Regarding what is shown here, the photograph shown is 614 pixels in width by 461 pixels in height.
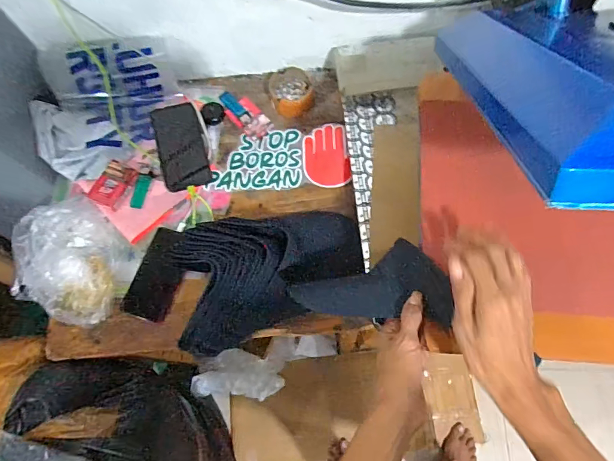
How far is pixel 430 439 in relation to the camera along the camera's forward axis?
1.20 metres

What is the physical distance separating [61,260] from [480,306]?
0.59m

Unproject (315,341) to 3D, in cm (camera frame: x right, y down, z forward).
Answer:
(3.1, 36.4, 130.9)

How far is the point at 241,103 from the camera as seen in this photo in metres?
0.79

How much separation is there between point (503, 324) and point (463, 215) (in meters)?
0.17

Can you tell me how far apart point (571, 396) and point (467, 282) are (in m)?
1.20

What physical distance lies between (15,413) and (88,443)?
10.8cm

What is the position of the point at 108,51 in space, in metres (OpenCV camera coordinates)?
(-0.353, -0.320, 0.729)

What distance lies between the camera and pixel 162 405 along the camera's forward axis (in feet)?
2.43

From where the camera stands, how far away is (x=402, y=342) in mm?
407

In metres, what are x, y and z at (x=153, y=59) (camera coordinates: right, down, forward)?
(-0.289, -0.323, 0.769)

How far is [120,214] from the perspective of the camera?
736 millimetres

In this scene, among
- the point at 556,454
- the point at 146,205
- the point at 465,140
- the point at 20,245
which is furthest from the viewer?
the point at 146,205

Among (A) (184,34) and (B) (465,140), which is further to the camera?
(A) (184,34)

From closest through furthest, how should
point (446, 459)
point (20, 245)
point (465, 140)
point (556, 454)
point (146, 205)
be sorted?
point (556, 454) < point (465, 140) < point (20, 245) < point (146, 205) < point (446, 459)

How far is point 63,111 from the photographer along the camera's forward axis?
76.8 centimetres

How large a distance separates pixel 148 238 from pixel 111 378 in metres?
0.24

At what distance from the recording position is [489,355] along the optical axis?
339 millimetres

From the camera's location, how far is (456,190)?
1.599ft

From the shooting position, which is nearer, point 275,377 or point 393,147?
point 393,147

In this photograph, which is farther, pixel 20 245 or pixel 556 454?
pixel 20 245

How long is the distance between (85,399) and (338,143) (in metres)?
0.61

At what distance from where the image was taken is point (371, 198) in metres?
0.67
